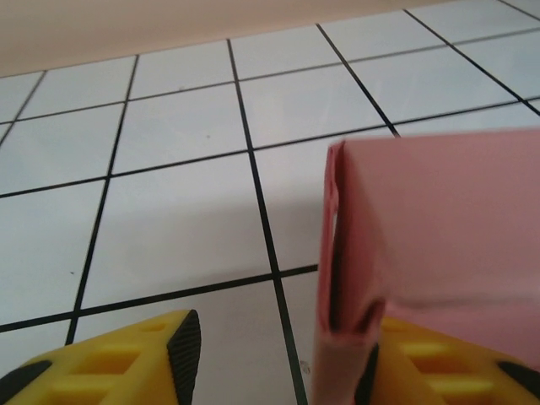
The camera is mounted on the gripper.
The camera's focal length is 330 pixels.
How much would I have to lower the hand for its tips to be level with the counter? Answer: ~5.4 cm.
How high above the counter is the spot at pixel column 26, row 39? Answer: ~2.2 cm.
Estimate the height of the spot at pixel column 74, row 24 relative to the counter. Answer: ~2.9 cm.
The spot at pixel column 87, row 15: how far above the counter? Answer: ~3.4 cm.
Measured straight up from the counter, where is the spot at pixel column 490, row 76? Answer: ~0.0 cm.
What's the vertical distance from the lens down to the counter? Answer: ~14.6 cm.
